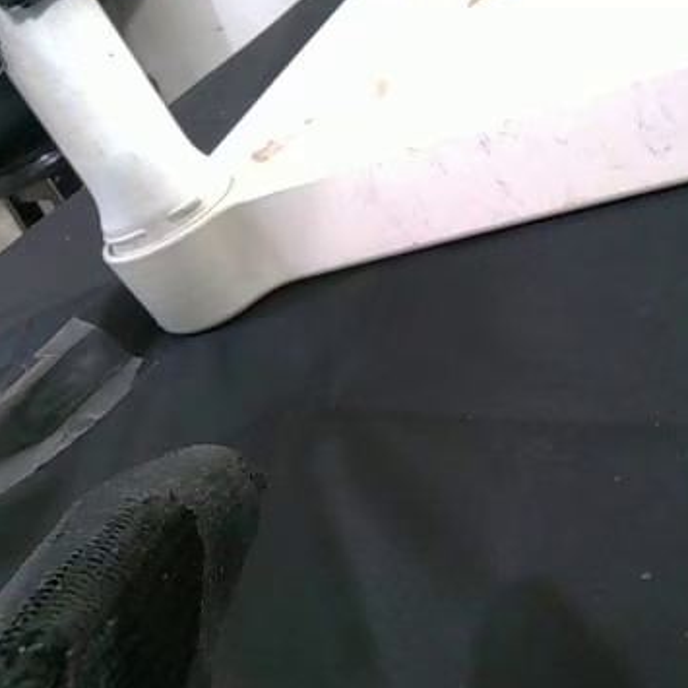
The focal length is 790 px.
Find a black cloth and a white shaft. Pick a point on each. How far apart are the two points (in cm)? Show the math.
Black cloth: pixel (508, 630), depth ≈ 14.6 cm
White shaft: pixel (72, 68), depth ≈ 23.5 cm
Gap in the image plane ≈ 18.5 cm
Depth gap = 23.5 - 14.6 = 8.9 cm
Total distance = √(gap in the image plane² + depth gap²) = √(18.5² + 8.9²) = 20.5 cm
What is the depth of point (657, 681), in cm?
12.8
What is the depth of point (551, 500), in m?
0.17
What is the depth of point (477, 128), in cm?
23.4
